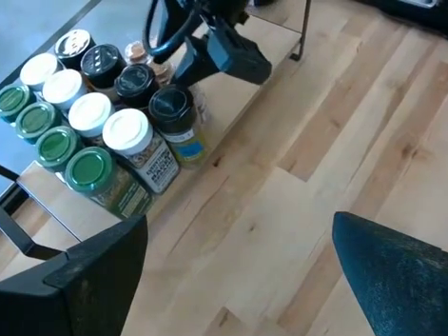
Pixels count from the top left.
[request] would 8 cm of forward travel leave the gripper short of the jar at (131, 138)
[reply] yes
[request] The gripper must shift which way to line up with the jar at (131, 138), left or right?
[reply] left
